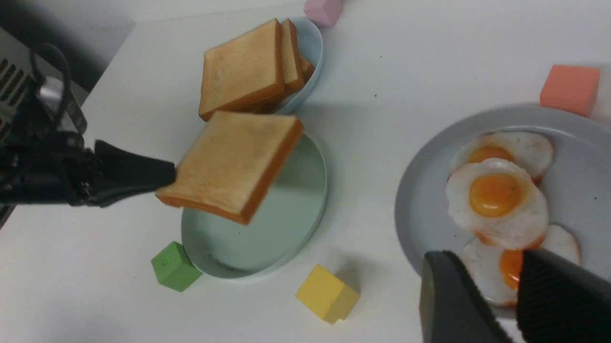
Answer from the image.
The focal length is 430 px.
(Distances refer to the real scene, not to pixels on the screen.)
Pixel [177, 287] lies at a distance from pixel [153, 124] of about 30.2 centimeters.
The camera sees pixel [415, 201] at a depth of 39.2 centimeters.
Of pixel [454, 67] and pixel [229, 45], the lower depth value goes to pixel [454, 67].
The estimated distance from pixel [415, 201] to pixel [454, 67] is 16.1 centimeters.
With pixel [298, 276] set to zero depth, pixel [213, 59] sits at 16.9 centimeters.
